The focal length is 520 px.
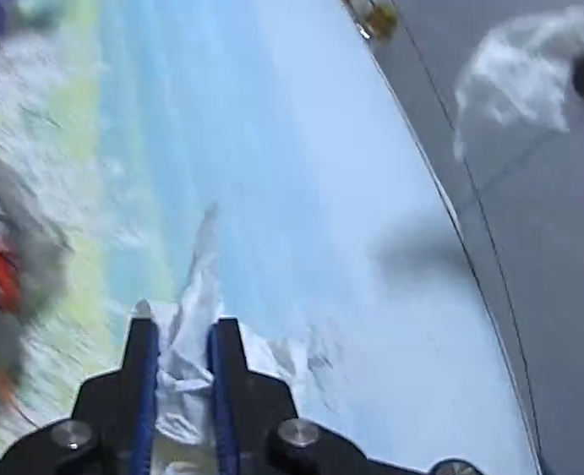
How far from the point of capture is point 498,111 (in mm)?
179

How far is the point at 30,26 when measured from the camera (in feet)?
0.642

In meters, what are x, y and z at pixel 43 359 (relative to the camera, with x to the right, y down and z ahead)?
(-0.071, 0.037, 0.136)

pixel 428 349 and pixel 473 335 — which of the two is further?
pixel 473 335

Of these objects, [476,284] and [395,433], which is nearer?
[395,433]

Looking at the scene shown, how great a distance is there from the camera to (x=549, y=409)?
51.8 cm

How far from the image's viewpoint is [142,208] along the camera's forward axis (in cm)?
18.2

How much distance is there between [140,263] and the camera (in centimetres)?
17.1

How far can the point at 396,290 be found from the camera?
9.35 inches

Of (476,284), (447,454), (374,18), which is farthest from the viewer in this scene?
(374,18)

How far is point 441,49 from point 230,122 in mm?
680

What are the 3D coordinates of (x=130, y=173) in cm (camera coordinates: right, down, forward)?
(-6.0, -2.4, 18.7)

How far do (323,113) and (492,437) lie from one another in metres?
0.189

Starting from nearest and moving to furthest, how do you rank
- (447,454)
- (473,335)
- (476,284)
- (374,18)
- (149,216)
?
(149,216) < (447,454) < (473,335) < (476,284) < (374,18)

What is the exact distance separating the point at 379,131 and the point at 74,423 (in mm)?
257

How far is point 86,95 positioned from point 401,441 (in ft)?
0.623

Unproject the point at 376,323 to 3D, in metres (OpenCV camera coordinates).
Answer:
(0.037, 0.037, 0.220)

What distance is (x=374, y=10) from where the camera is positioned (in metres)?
0.742

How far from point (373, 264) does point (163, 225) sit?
0.329ft

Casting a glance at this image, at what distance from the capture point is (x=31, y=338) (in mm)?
137

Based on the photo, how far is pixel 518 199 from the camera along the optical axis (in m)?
0.624

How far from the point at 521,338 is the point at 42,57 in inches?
22.90

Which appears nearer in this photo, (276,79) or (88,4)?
(88,4)
